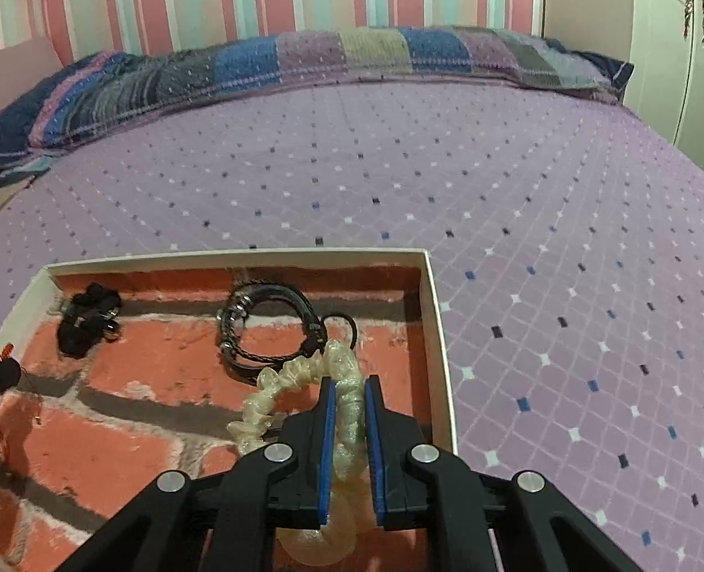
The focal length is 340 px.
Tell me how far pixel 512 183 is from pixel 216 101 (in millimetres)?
718

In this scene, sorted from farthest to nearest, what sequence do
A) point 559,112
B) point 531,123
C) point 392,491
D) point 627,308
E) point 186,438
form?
point 559,112 → point 531,123 → point 627,308 → point 186,438 → point 392,491

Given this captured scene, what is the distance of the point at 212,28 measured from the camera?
106.1 cm

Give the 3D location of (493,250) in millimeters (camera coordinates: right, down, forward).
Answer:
(113, -29, 258)

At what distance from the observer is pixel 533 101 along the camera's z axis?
666mm

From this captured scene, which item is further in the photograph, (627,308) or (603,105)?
(603,105)

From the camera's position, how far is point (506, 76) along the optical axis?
76.5cm

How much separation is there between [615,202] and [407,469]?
425 millimetres

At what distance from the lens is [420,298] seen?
21.1 cm

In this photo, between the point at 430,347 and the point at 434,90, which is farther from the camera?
the point at 434,90

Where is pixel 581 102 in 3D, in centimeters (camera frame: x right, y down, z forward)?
(69.1, -56.2, 76.0)

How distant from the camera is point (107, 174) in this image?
47.0 centimetres

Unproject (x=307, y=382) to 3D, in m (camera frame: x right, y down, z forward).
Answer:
(-0.019, 0.042, 0.144)

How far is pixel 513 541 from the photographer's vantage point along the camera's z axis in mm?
50

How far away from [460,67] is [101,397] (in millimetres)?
977

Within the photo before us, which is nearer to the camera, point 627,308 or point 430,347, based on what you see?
point 430,347

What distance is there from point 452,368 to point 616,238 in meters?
0.248

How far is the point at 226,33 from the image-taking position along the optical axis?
109.1cm

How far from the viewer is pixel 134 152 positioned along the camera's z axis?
538 millimetres

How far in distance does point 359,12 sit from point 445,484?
1567 millimetres

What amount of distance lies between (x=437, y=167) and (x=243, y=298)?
10.42 inches

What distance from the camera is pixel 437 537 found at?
1.93 inches

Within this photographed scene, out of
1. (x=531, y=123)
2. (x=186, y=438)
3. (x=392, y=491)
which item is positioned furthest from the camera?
(x=531, y=123)
